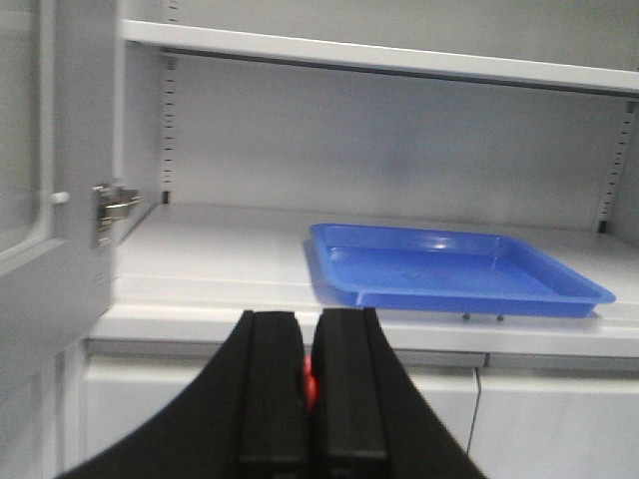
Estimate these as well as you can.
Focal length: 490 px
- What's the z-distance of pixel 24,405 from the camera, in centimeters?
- Estimated at 49 centimeters.
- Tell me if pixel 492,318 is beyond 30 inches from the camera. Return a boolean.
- false
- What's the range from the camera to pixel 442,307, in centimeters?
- 53 centimeters, roughly.
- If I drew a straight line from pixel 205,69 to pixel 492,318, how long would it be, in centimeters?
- Best guess: 62 centimeters.
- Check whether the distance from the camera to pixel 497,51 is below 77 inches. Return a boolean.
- true
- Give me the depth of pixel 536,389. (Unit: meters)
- Maybe 0.55 meters.
